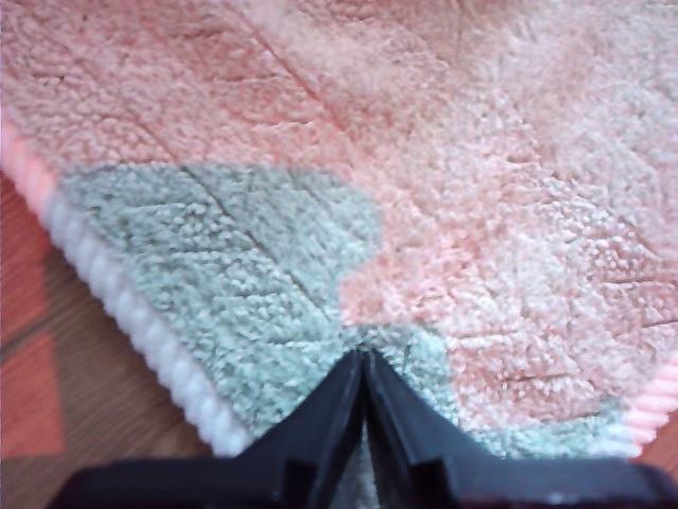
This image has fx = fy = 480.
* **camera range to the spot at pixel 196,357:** 125 mm
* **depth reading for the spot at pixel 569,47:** 157 mm
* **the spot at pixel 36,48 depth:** 138 mm
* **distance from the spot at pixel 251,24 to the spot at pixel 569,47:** 102 mm
